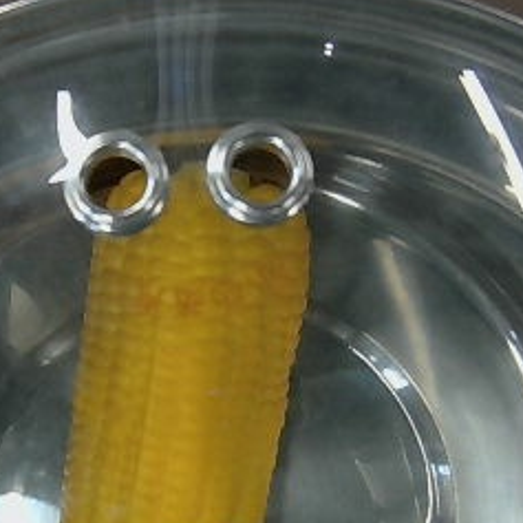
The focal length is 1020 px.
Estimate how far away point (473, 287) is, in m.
0.257
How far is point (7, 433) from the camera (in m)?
0.273
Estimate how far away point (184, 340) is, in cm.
21.9
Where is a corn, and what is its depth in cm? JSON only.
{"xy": [197, 301], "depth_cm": 21.7}
